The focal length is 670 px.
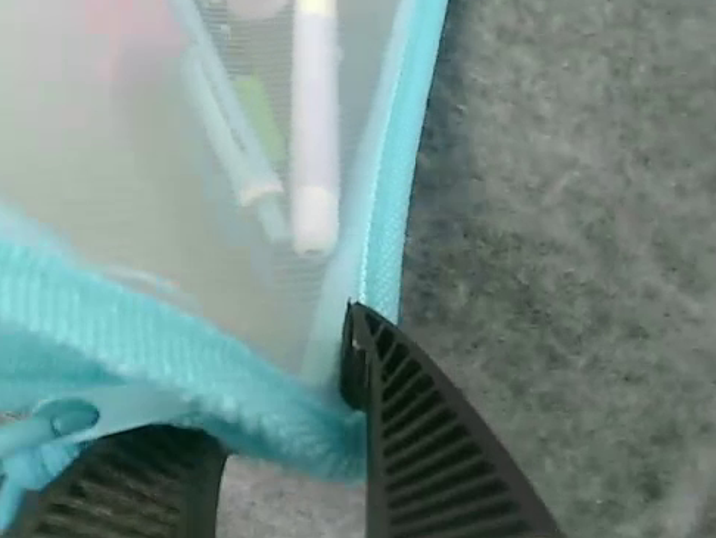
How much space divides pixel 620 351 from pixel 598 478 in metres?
0.04

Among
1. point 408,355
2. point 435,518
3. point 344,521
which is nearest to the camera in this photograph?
point 435,518

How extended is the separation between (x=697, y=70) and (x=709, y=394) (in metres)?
0.10

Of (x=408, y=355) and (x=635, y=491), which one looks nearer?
(x=408, y=355)

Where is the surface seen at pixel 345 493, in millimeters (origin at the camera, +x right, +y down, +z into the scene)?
(-4, 67, 204)

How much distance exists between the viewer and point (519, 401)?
0.21 m

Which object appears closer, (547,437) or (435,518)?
(435,518)

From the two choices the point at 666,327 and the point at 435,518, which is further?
the point at 666,327

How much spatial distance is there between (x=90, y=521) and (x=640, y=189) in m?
0.19

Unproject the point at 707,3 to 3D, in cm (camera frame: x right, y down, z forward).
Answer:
(11.6, -8.8, 22.8)

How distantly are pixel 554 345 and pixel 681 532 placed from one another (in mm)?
63

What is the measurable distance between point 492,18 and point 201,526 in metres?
0.19

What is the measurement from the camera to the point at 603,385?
8.30 inches

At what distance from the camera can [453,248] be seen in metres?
0.21

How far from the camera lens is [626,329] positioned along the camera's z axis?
21.3 cm

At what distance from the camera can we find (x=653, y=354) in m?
0.21

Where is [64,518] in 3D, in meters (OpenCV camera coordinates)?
(-0.037, 0.031, 0.083)

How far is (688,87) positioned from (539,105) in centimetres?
4.8

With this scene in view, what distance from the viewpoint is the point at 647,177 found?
220mm

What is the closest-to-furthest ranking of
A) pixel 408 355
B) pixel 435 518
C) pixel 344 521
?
pixel 435 518 < pixel 408 355 < pixel 344 521

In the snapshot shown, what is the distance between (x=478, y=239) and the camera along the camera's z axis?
0.21m

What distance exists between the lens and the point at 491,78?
22.2 cm

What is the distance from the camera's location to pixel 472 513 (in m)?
0.09
